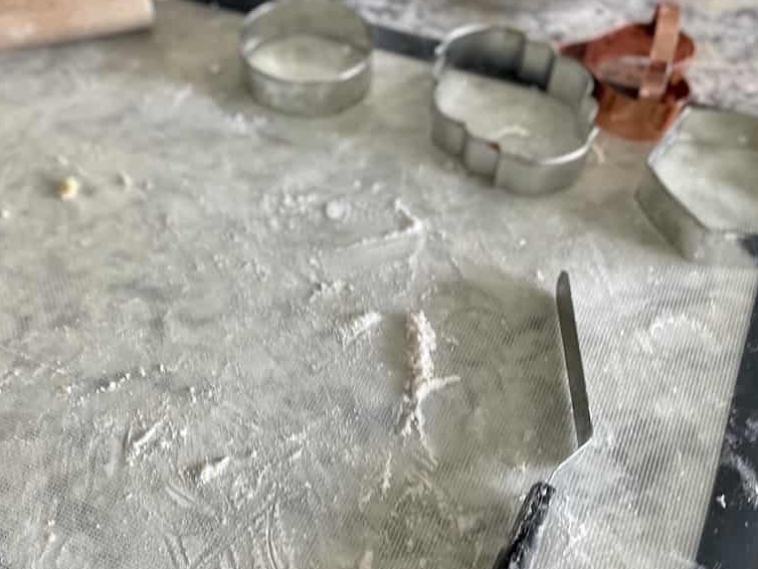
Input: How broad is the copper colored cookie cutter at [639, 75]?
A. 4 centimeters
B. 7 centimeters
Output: B. 7 centimeters
